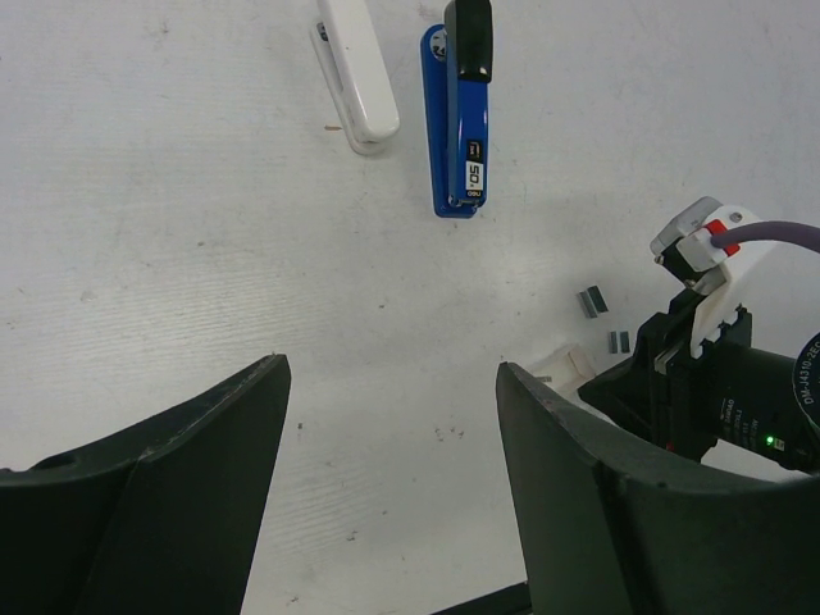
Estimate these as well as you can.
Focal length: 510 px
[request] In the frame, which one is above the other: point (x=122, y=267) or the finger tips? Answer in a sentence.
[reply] Point (x=122, y=267) appears above the finger tips in the frame.
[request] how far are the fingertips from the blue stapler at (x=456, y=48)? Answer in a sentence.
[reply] It measures 269 mm.
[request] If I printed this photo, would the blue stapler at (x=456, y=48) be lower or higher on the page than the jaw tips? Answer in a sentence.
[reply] In the photo, the blue stapler at (x=456, y=48) appears higher than the jaw tips.
